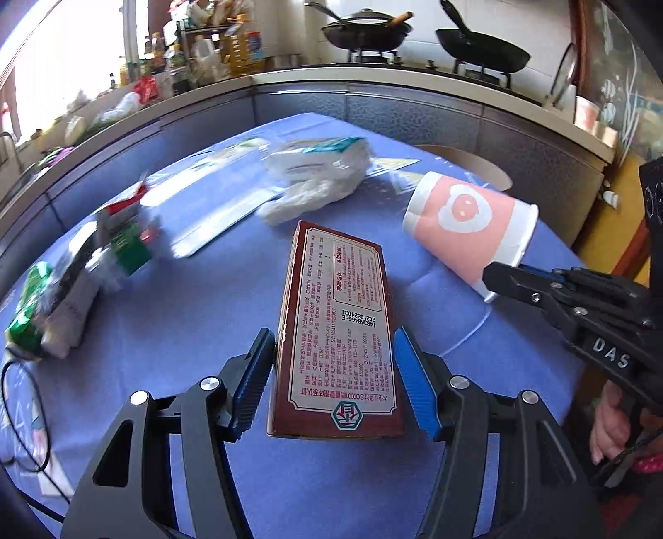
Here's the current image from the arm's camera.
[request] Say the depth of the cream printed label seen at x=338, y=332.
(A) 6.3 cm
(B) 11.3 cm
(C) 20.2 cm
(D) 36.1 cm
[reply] B
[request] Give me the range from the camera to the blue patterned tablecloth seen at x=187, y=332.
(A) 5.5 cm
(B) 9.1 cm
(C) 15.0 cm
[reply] C
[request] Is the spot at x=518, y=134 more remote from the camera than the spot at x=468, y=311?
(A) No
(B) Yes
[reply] B
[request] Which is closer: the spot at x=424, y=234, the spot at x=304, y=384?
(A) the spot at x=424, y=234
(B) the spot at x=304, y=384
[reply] B
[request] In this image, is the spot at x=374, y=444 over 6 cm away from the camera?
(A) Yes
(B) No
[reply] A
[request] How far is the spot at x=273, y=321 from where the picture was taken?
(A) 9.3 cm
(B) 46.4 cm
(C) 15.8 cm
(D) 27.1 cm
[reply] C
